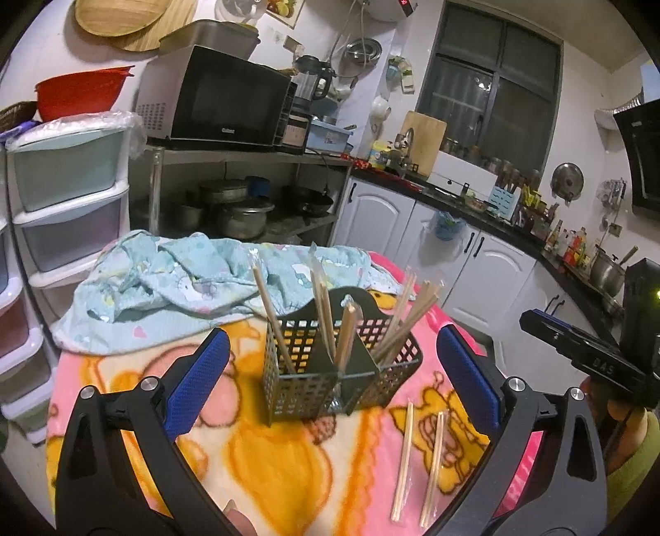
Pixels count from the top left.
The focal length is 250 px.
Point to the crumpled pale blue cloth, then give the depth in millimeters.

column 173, row 285, 370 millimeters

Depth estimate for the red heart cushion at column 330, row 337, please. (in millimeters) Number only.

not in this picture

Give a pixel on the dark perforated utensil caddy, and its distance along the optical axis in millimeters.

column 330, row 371, 249 millimeters

